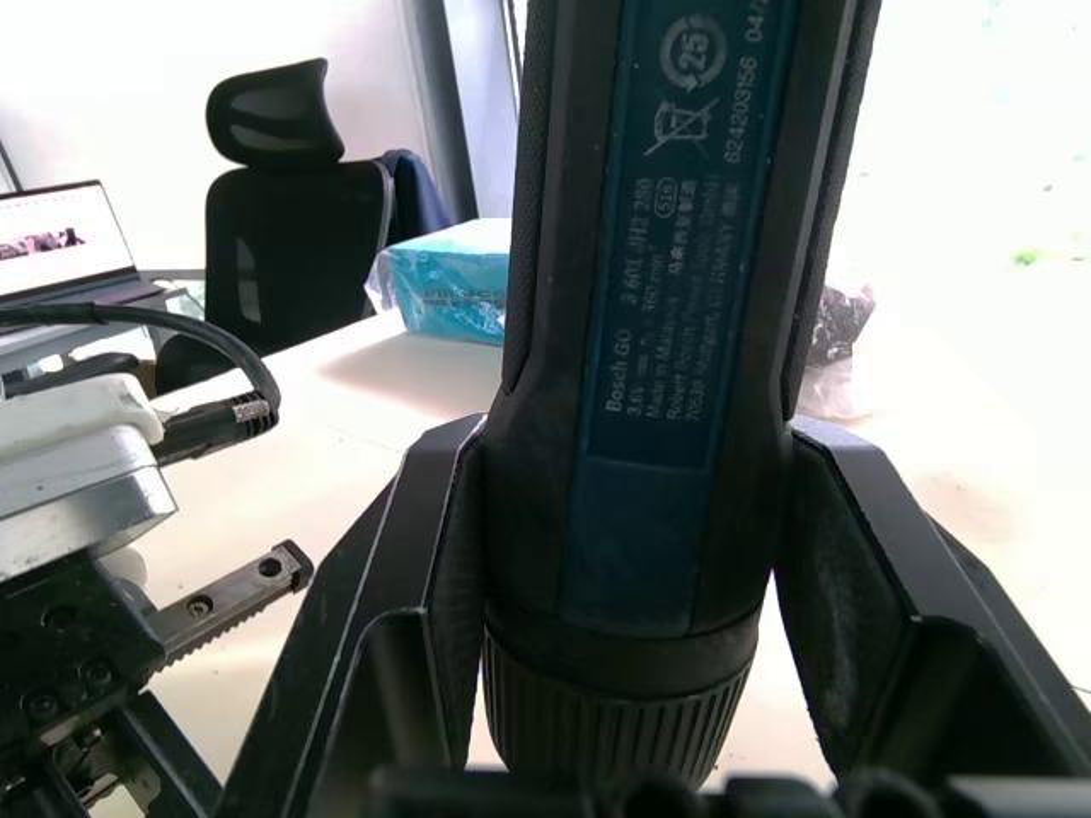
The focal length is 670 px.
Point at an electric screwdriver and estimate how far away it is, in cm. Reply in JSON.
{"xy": [675, 183], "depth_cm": 6.2}
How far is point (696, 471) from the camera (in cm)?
7.0
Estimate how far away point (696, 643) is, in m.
0.077
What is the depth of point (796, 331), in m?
0.068
